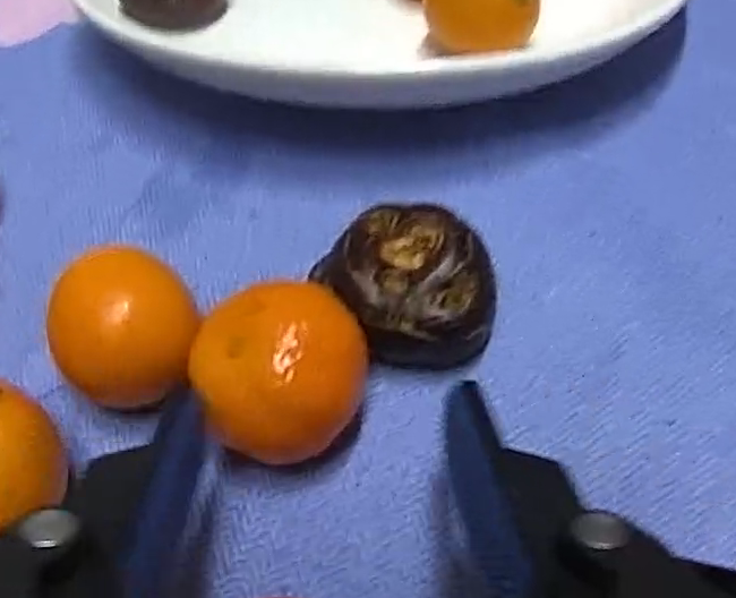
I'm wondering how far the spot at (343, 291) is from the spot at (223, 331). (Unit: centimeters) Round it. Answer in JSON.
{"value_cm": 3}
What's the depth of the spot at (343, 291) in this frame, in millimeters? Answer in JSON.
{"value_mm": 156}
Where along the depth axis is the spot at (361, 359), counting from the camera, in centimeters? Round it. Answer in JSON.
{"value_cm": 14}
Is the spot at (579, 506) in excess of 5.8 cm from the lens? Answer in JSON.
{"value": true}
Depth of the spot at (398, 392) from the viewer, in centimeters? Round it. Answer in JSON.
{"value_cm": 16}
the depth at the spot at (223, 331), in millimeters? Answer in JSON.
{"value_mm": 136}
